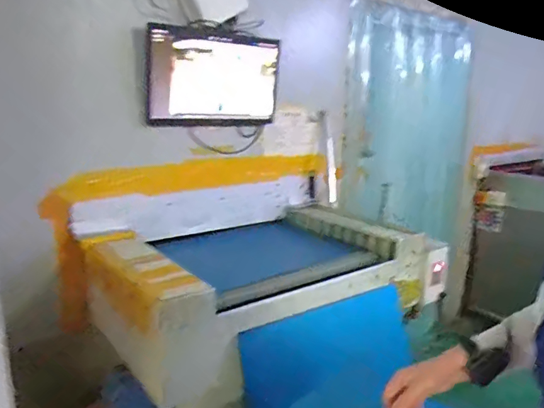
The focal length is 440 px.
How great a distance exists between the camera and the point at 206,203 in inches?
65.72

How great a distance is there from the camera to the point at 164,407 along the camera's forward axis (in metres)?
1.075

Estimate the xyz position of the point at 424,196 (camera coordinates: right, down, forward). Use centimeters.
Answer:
(84.6, -4.4, 244.0)

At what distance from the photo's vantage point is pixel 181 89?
4.763 feet

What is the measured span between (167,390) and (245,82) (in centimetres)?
106.1

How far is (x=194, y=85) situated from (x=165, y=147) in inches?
9.07

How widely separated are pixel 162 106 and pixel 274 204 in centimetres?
61.0

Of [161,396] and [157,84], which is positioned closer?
[161,396]

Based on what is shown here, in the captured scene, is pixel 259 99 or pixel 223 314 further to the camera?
pixel 259 99

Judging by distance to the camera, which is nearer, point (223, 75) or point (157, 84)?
point (157, 84)

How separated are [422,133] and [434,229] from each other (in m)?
0.638

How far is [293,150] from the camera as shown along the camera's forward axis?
1834 millimetres

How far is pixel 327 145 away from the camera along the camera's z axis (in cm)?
188.4

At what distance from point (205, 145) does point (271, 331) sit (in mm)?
776

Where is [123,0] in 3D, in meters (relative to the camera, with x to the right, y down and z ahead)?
(-0.437, -0.597, 1.292)

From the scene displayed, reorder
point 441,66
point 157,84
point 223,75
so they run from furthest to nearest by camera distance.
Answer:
1. point 441,66
2. point 223,75
3. point 157,84

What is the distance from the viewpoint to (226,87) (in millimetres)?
1570

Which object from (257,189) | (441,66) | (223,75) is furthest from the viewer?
(441,66)

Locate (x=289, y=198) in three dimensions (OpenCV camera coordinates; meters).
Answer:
(0.072, -0.025, 1.822)

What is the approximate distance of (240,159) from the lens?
1.722 m

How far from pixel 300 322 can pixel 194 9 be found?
3.497ft

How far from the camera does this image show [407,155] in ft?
7.489

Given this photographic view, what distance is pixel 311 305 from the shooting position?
3.825ft
